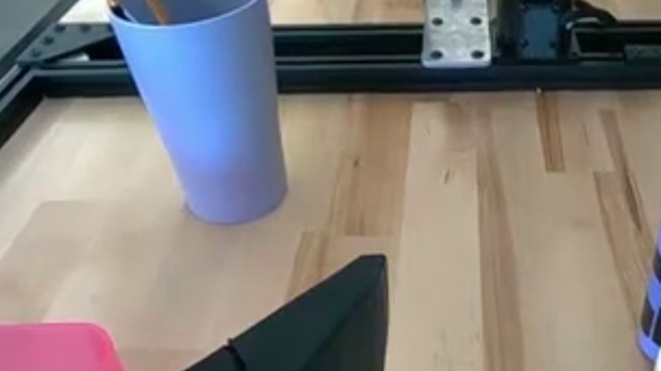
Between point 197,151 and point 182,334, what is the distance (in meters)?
0.10

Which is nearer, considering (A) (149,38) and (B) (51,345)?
(B) (51,345)

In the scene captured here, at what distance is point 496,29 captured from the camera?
509mm

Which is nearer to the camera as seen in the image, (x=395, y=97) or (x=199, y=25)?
(x=199, y=25)

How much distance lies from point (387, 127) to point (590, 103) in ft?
0.48

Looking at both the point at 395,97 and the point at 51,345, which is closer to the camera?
the point at 51,345

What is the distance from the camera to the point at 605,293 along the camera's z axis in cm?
34.7

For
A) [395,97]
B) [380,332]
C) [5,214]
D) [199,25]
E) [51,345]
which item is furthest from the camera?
[395,97]

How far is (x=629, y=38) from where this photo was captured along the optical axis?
519 mm

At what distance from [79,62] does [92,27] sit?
0.160ft

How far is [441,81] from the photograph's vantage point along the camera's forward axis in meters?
0.51

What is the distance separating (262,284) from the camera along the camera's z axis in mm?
389

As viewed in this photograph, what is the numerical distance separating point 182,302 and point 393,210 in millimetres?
125

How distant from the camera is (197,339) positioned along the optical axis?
1.200 feet

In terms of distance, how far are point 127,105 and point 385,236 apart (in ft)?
0.79

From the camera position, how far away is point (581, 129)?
1.506ft

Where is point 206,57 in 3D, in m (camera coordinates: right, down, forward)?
(-0.057, -0.062, 0.356)

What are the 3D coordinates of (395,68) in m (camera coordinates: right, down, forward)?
(0.049, -0.084, 0.510)

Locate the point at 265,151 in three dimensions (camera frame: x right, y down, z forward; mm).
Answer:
(-34, -19, 410)

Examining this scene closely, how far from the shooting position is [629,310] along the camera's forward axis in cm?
33.6

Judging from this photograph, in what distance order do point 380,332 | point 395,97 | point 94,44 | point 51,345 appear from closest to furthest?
point 380,332
point 51,345
point 395,97
point 94,44

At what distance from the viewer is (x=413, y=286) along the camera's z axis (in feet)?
1.22

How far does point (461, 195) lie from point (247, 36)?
156 millimetres
